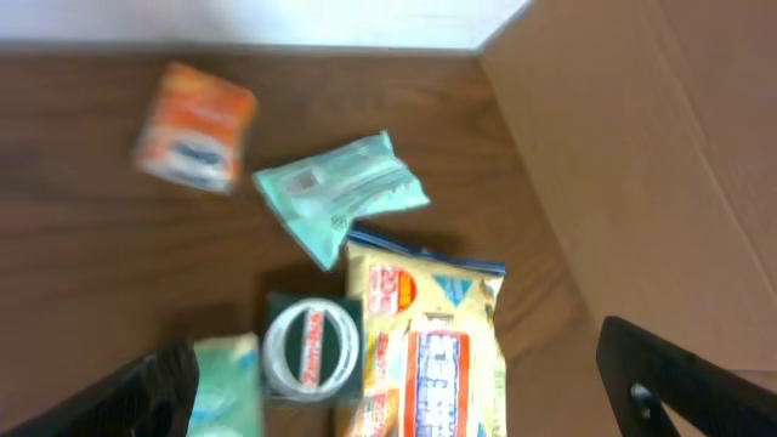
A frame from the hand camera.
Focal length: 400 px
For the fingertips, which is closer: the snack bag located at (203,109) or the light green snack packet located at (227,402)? light green snack packet
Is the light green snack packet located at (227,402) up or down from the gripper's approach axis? down
